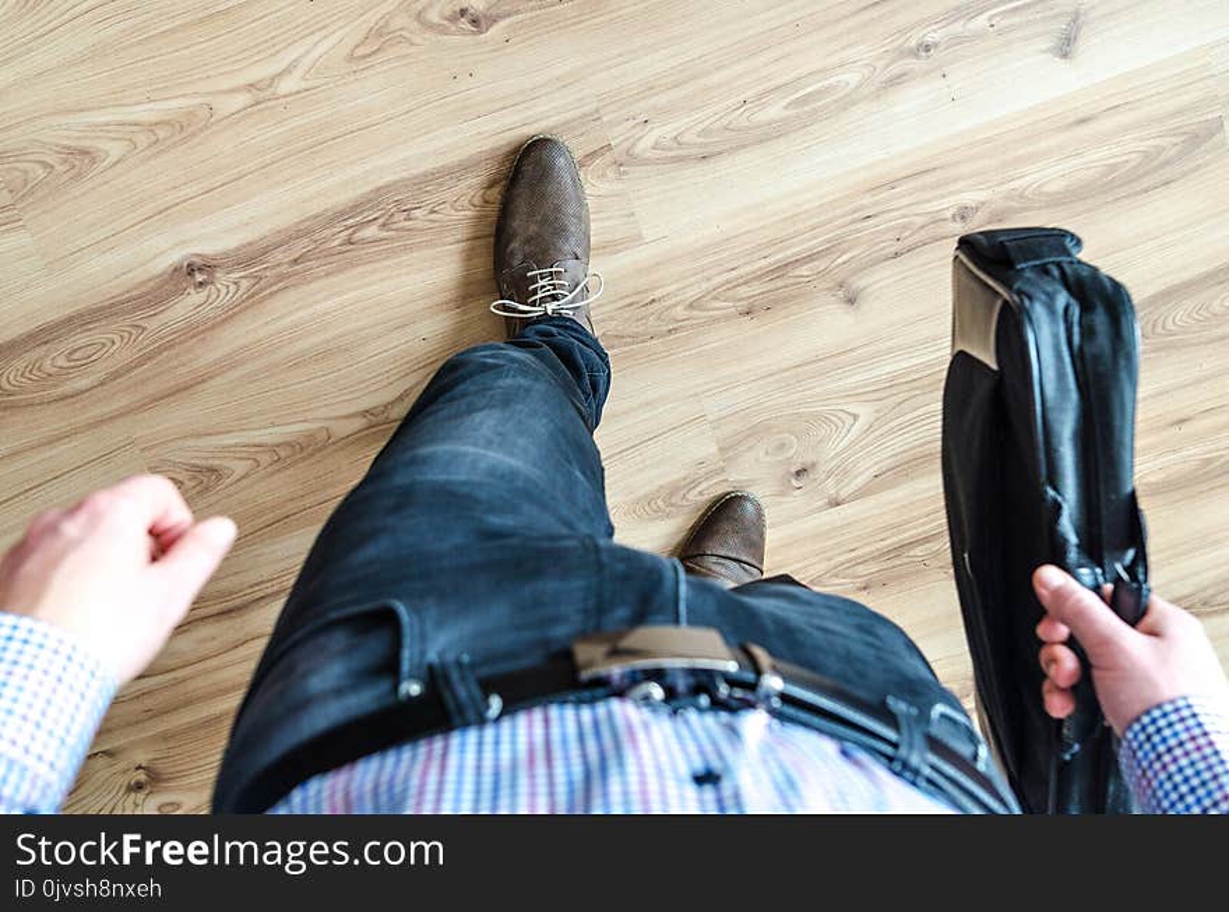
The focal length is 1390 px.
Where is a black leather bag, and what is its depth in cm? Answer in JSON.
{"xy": [1039, 492], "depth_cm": 93.7}
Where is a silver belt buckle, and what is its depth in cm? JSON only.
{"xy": [651, 651], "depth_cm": 71.9}
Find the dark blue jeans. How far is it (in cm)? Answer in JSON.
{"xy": [504, 574], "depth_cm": 77.0}
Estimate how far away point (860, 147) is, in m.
1.200
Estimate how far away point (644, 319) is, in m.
1.223
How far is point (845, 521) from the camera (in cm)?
128.2
